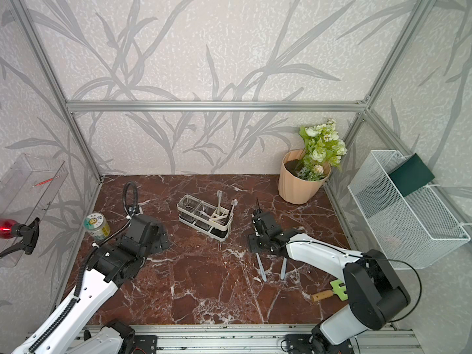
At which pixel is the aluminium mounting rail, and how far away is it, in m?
(258, 345), 0.765 m
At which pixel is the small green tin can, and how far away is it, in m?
(95, 224), 0.951 m
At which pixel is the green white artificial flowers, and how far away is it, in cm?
(324, 151), 93.4 cm
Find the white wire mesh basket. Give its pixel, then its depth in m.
(414, 233), 0.628 m
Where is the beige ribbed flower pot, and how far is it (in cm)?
(293, 188), 102.5 cm
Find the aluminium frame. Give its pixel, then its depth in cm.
(372, 122), 94.8 cm
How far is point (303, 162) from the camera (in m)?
1.038
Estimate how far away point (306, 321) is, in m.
0.806
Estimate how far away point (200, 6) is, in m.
0.733
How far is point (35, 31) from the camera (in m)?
0.771
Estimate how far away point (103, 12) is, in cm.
74.3
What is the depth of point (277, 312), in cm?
82.6
